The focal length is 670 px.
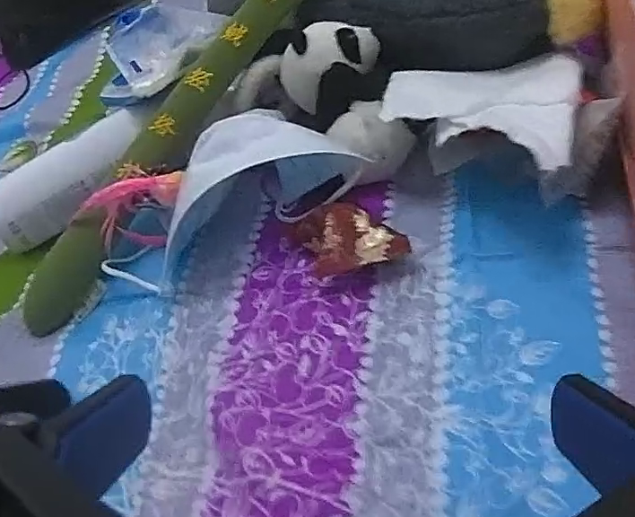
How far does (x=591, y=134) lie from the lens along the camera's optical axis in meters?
0.314

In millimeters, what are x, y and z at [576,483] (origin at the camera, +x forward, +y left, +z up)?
(250, -106, -94)

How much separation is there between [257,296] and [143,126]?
159 mm

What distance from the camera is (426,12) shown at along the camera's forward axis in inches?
14.93

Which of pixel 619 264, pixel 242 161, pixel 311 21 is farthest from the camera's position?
pixel 311 21

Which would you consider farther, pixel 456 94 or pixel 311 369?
pixel 456 94

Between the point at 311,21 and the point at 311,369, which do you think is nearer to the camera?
the point at 311,369

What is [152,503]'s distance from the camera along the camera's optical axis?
30.6 cm

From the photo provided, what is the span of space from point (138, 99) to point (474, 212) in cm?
24.5

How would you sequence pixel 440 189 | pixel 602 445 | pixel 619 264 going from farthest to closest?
1. pixel 440 189
2. pixel 619 264
3. pixel 602 445

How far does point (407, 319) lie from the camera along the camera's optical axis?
33.5 cm

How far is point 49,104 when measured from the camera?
58.8 cm

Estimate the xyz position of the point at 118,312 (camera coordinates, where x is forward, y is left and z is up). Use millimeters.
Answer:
(402, 124, -34)

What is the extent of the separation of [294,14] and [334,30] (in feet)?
0.184

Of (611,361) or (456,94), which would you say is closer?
(611,361)

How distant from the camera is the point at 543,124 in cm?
30.8

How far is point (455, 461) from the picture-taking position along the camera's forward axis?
27.4cm

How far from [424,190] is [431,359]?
12.3 cm

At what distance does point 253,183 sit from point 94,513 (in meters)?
0.382

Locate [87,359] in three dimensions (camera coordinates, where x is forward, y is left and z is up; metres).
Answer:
(0.380, 0.138, -0.061)

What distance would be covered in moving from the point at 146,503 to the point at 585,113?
299 millimetres

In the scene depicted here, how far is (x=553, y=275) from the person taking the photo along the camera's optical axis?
32.5cm

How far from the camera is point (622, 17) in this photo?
11.36 inches
